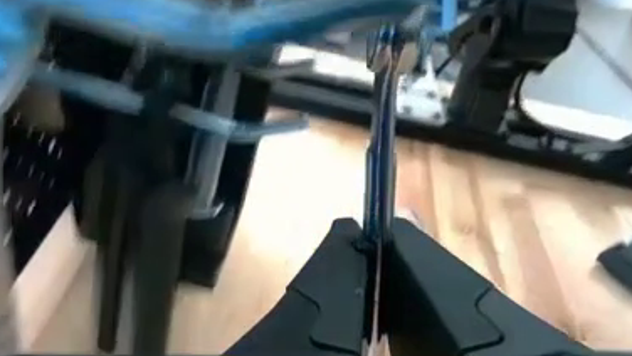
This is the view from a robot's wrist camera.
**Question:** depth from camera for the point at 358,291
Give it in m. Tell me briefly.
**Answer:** Estimated at 0.074 meters.

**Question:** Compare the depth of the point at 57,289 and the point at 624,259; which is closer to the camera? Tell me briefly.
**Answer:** Looks like the point at 57,289.

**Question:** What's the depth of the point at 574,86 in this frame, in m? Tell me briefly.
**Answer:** Maybe 3.140 meters.

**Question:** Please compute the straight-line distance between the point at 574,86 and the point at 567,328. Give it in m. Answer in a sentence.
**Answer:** It comes to 3.166 meters.

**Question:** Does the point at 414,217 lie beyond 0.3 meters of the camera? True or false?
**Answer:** True

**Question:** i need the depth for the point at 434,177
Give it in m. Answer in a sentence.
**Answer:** The point at 434,177 sits about 0.482 meters away.

